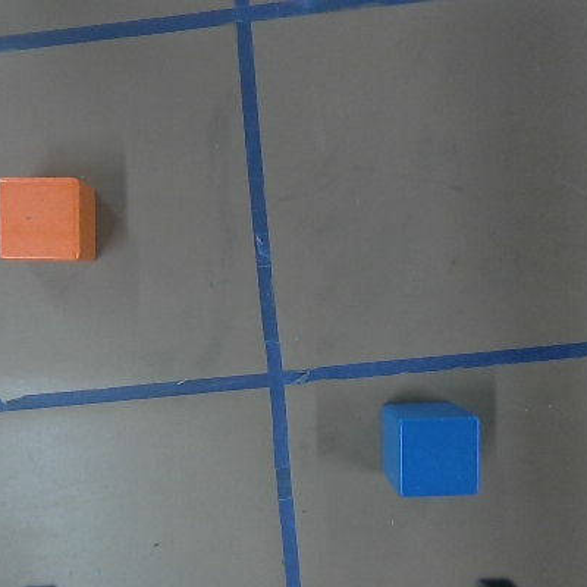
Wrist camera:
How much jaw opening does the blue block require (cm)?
5.8
